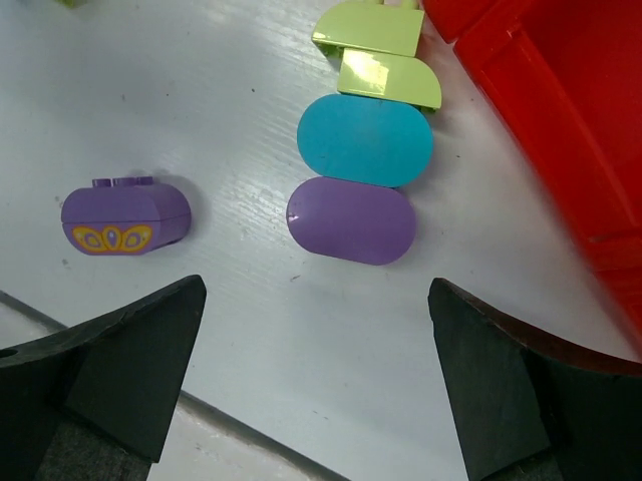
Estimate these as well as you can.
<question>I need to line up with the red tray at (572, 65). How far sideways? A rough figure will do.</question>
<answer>119 millimeters to the right</answer>
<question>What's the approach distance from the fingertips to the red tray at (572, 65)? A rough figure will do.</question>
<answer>roughly 100 millimeters</answer>
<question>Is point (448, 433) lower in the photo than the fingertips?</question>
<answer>yes</answer>
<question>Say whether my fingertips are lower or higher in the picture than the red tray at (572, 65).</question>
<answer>lower</answer>
